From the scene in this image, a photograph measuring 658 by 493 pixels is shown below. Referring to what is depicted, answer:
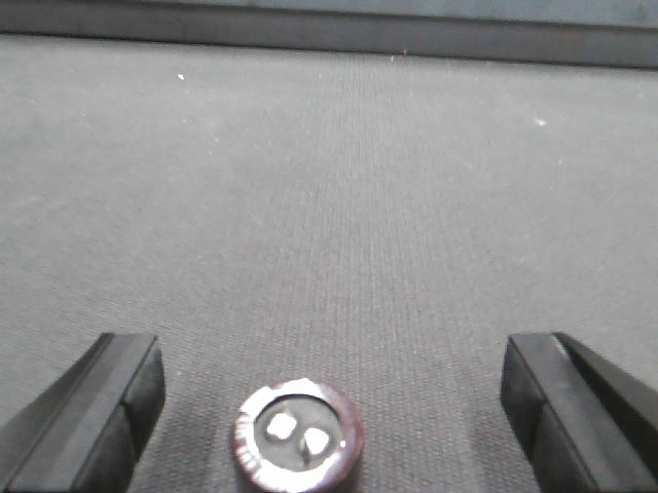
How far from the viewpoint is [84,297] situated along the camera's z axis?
0.637 feet

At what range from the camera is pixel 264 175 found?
0.934ft

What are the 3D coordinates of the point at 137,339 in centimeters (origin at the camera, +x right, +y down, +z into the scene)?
(-3.8, 2.2, 10.0)

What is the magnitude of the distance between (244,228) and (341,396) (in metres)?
0.139

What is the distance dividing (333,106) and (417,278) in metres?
0.204

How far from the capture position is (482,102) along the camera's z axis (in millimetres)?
413

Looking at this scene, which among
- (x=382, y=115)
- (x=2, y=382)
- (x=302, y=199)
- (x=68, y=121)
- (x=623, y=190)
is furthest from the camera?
(x=382, y=115)

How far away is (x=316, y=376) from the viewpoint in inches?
6.63

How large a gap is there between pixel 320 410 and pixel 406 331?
86mm

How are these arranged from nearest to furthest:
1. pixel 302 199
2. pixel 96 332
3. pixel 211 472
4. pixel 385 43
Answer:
pixel 211 472 < pixel 96 332 < pixel 302 199 < pixel 385 43

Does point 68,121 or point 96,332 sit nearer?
point 96,332

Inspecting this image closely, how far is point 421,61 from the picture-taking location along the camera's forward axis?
1.618 feet

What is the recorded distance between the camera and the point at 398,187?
284 millimetres

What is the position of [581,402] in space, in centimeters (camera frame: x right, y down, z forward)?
(4.1, 2.8, 8.3)

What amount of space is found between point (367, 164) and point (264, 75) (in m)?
0.169

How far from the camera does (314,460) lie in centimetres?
10.0

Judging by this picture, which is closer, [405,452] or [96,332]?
[405,452]

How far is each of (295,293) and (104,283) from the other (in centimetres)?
7.6

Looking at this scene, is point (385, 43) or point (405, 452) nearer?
point (405, 452)

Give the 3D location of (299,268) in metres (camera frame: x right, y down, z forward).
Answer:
(-0.012, 0.017, 0.217)

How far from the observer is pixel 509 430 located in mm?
157

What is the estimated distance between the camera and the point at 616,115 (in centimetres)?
40.9

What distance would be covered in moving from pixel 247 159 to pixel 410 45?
286 mm
